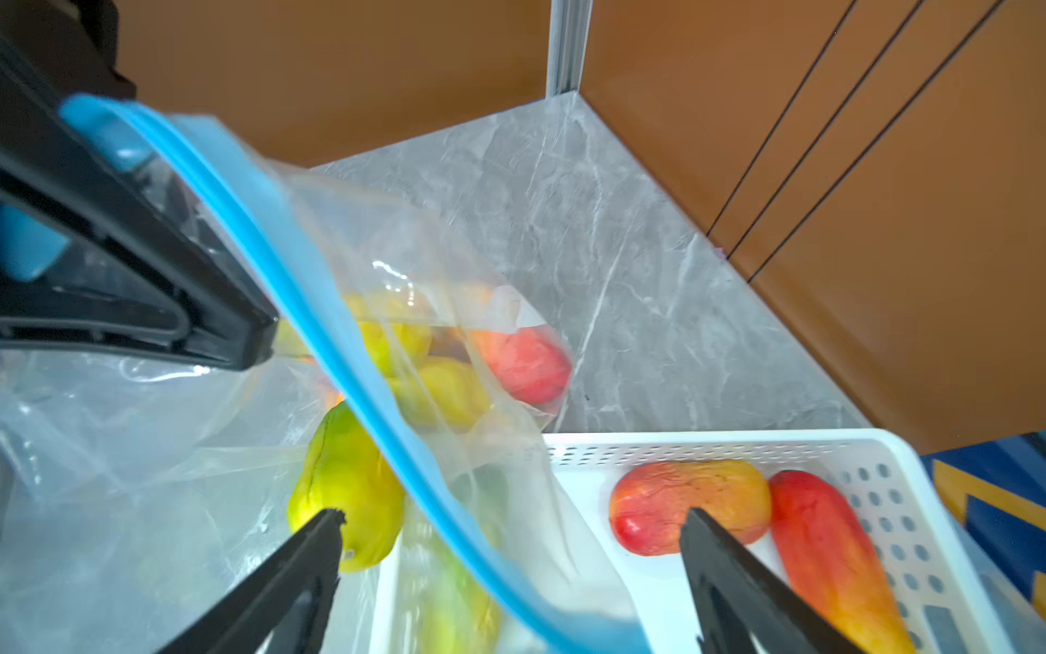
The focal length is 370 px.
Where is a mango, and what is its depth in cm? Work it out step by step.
Pixel: (659, 491)
Endpoints: (609, 514), (769, 494)
Apparent span = √((769 - 609)² + (514 - 494)²) = 161 px
True span ≈ 11.5 cm
Distance from the camera = focal length × true span / apparent span = 370 × 11.5 / 161 = 26.4 cm
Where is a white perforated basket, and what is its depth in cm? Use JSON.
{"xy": [866, 461], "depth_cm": 25.7}
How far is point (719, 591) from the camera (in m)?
0.08
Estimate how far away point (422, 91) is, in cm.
54.0
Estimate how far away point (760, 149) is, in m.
0.36
